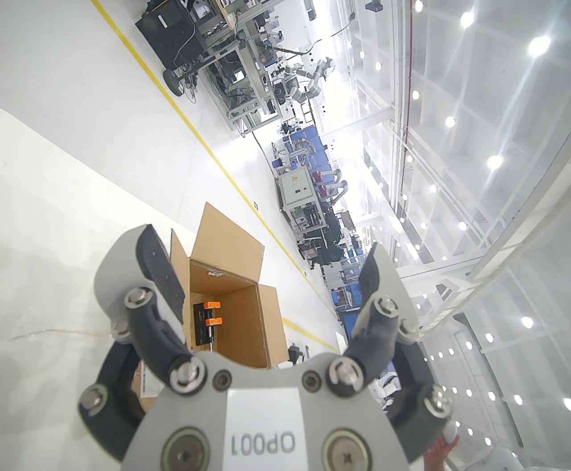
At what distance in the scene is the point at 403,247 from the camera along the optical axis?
6.881 m

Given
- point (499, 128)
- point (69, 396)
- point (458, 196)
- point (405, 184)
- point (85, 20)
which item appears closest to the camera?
point (69, 396)

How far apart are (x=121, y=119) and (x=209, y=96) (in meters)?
2.047

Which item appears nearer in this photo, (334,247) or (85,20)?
(85,20)

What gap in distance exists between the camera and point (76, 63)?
3.586 ft

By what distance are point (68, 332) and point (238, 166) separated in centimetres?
314.4

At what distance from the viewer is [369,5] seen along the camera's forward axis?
2.479m

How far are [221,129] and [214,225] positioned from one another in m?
3.022

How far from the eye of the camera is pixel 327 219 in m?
5.351

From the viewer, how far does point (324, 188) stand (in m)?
5.091

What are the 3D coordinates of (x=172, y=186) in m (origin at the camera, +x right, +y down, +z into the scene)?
(-0.764, -0.351, 1.643)

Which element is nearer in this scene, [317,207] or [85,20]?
[85,20]

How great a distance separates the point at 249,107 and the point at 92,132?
2.929 meters

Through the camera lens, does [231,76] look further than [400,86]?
No

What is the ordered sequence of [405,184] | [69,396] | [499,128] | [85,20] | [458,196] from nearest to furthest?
[69,396] < [85,20] < [499,128] < [458,196] < [405,184]

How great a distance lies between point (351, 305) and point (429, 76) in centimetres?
629.4

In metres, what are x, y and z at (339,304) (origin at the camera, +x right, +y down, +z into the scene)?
(2.254, 2.388, 6.968)

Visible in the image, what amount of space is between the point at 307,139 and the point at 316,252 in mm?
3353

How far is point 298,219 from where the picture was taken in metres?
5.316

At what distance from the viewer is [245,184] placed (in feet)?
10.713

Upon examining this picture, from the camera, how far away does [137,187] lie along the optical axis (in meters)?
1.313

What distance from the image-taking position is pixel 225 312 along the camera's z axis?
63.8cm

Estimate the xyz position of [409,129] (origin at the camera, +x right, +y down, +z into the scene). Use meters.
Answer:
(3.588, -2.653, 5.369)
